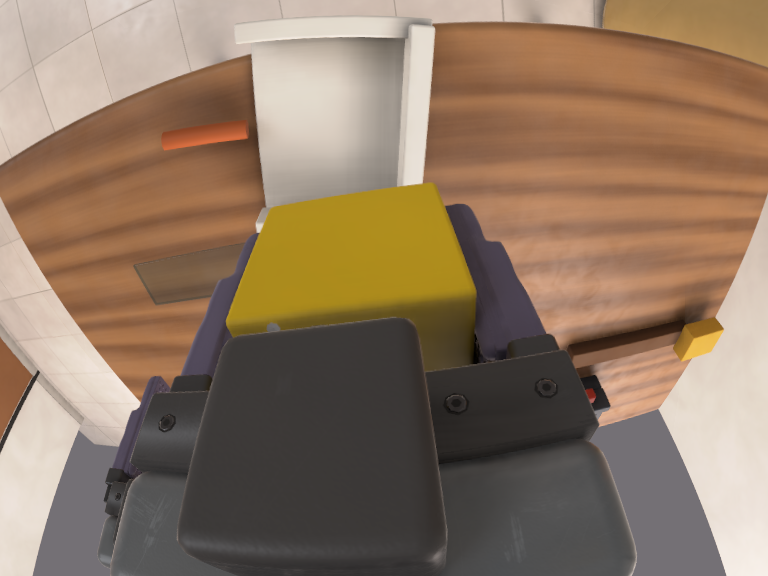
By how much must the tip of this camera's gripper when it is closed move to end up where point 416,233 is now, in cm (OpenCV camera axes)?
(1.9, 0.1, -4.5)

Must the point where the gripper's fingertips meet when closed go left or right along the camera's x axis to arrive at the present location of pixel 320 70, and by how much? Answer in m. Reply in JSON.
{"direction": "left", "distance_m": 0.039}

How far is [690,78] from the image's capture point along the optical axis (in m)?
0.25

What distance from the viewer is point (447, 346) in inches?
4.01

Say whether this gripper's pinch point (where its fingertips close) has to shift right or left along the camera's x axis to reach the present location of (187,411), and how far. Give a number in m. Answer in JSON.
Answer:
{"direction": "left", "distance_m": 0.033}

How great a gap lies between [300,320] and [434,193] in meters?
0.07

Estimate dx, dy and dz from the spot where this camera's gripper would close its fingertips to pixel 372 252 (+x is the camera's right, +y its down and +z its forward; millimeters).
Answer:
(6, 7, -49)

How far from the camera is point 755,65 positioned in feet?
0.76

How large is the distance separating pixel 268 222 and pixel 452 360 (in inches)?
3.12

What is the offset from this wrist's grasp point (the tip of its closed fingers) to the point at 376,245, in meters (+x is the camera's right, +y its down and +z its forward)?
(0.007, 0.005, -0.047)

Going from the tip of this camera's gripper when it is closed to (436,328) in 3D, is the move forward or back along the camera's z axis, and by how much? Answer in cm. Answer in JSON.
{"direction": "back", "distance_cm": 6.0}

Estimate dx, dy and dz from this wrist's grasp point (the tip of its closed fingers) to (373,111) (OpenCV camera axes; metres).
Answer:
(0.001, -0.121, 0.123)

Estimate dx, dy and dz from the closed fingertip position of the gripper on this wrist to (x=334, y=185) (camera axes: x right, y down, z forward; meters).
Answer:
(-0.033, -0.071, 0.162)

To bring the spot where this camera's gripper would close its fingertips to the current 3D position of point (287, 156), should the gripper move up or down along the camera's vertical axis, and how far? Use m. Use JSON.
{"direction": "up", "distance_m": 0.092}

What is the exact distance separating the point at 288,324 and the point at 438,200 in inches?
2.61

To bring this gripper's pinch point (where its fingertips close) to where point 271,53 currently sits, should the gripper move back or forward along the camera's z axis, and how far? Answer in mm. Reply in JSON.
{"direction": "forward", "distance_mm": 87}

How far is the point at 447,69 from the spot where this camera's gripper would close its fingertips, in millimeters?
199

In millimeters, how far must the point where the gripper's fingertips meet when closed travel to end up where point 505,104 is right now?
218

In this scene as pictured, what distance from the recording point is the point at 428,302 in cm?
9.1

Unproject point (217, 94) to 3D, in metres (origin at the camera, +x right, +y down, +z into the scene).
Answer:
(-0.136, -0.158, 0.266)
